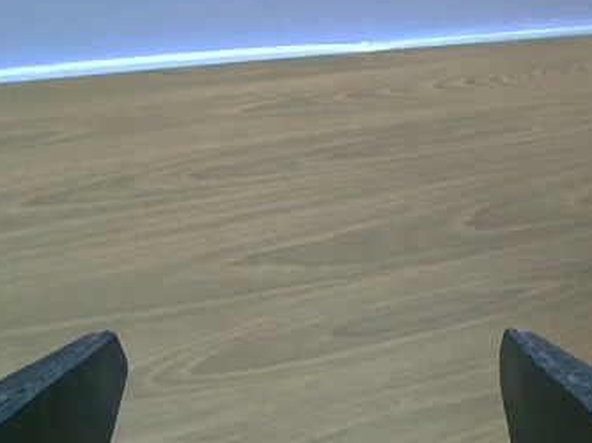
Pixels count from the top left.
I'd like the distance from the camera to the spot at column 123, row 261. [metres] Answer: Its depth is about 0.476 m.
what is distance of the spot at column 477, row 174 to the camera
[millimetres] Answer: Roughly 581 mm.
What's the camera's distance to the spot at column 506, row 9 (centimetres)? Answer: 73.8 cm from the camera.
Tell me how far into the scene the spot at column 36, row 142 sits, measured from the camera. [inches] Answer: Roughly 21.5 in.
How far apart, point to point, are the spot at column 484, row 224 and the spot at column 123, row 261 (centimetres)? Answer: Somewhere around 27.4 cm.
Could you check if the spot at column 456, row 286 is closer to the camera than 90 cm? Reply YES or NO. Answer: YES.
